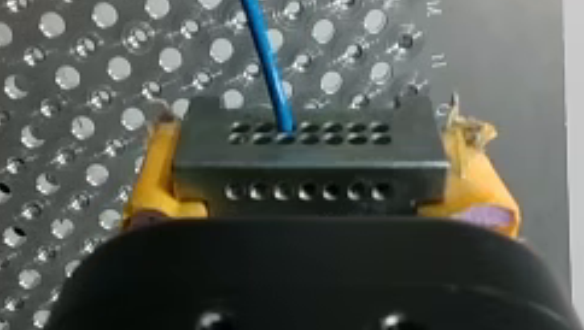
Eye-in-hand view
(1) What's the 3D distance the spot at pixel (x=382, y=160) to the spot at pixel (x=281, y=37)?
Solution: About 16.5 cm
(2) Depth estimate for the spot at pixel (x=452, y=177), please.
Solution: About 13.2 cm
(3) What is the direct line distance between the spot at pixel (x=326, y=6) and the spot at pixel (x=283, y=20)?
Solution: About 1.7 cm
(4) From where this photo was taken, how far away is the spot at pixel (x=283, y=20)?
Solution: About 28.0 cm
